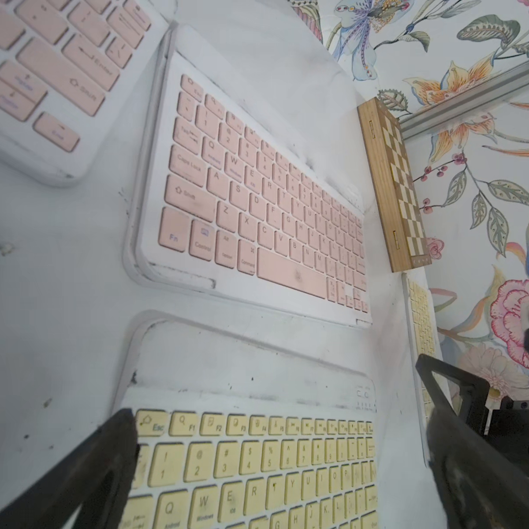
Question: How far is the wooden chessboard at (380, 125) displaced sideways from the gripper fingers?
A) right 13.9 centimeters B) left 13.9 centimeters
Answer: A

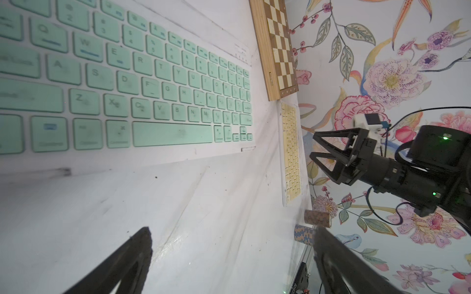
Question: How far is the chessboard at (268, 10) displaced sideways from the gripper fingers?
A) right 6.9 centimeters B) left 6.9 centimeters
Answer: A

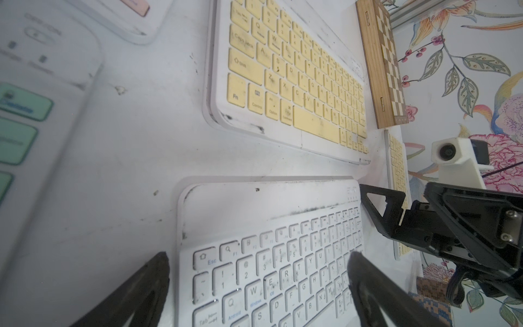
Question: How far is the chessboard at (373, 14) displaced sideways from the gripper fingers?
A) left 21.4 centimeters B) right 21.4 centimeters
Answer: B

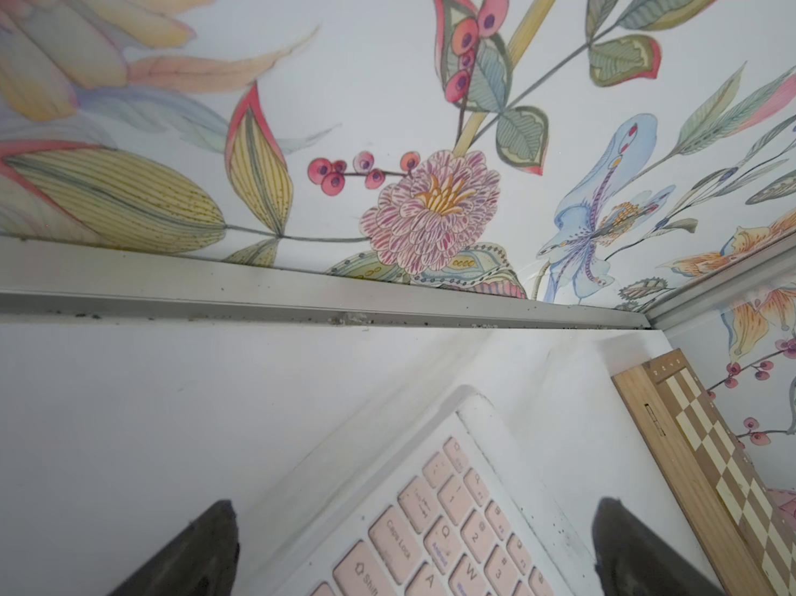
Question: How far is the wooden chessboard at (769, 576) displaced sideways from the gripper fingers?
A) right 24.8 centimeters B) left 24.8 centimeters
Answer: A

